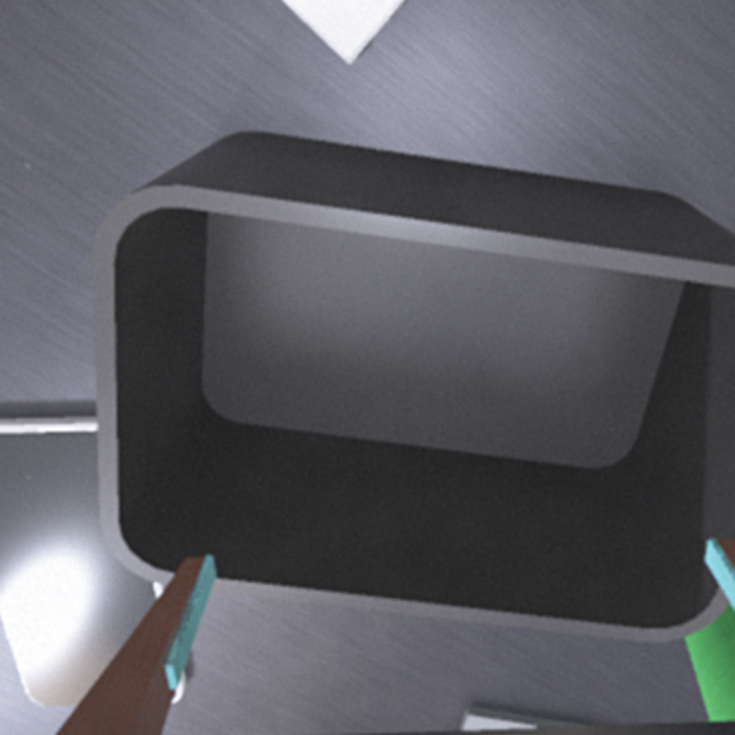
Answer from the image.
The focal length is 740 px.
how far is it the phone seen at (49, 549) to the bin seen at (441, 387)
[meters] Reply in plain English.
I'd say 0.18 m.

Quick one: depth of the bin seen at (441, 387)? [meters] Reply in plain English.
0.28 m.

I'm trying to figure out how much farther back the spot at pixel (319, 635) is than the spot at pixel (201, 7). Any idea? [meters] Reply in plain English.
About 0.11 m.

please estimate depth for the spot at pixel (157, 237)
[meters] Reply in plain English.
Maybe 0.21 m.

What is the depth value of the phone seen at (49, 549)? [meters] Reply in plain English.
It's about 0.32 m away.

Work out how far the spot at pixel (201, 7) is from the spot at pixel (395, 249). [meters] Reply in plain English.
It's about 0.10 m.

